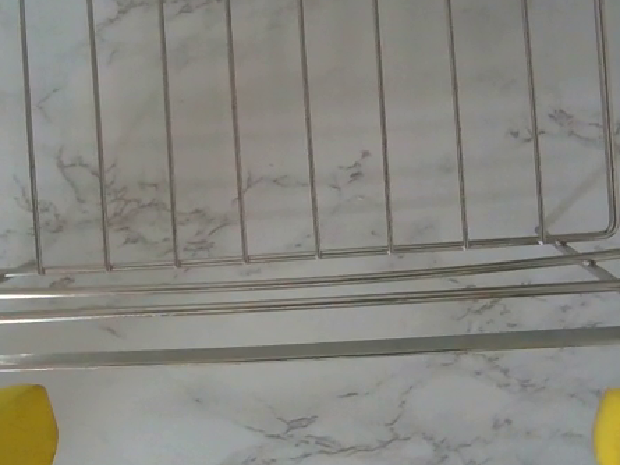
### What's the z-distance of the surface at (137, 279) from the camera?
Estimated at 10.3in.

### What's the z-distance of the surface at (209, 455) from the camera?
Estimated at 10.3in.

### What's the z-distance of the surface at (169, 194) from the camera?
Estimated at 10.1in.

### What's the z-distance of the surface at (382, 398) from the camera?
Estimated at 9.9in.

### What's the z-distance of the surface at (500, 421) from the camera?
Estimated at 9.7in.

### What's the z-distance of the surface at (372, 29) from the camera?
Estimated at 9.6in.

